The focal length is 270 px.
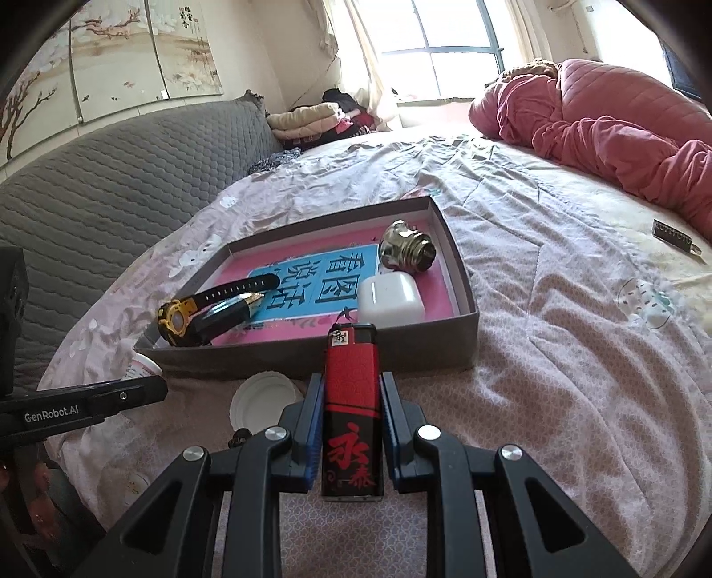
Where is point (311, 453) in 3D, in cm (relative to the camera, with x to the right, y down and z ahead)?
(-1.3, 4.3, 7.5)

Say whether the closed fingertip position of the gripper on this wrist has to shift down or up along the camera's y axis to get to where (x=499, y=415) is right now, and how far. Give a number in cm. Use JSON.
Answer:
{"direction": "down", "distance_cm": 1.8}

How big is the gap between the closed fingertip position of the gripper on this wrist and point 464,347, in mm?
65

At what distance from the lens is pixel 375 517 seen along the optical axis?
10.4 cm

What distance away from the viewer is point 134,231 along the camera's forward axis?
673 millimetres

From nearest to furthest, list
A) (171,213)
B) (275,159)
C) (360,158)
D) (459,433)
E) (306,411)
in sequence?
(306,411) < (459,433) < (360,158) < (171,213) < (275,159)

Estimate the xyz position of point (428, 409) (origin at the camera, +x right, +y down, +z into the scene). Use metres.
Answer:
(0.041, 0.054, 0.139)

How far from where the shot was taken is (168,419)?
17.8 cm

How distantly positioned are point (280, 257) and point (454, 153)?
0.547 meters

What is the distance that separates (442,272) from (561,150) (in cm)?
61.7

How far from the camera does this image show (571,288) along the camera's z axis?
168mm

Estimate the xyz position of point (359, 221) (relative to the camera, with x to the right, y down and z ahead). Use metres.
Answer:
(0.008, -0.114, 0.334)

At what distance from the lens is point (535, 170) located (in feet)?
1.460

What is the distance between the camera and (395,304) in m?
0.171

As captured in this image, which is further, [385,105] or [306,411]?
[385,105]

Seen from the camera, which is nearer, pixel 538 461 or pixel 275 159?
pixel 538 461

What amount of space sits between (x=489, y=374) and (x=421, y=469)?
0.094m

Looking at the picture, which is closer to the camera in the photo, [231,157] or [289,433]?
[289,433]

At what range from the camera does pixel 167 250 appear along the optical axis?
1.814 ft

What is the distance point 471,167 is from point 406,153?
245 millimetres

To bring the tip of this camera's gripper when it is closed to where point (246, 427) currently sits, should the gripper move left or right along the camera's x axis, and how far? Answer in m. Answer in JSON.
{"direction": "left", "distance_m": 0.068}

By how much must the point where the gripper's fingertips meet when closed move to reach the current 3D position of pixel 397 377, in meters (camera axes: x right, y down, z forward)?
(0.026, 0.004, 0.032)

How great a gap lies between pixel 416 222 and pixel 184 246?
50.8 cm

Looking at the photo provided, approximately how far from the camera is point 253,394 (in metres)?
0.167

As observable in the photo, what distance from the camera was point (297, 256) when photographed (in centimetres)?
32.9

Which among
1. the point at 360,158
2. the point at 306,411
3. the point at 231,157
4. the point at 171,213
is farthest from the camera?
the point at 231,157

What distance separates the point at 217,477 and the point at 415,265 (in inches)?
7.60
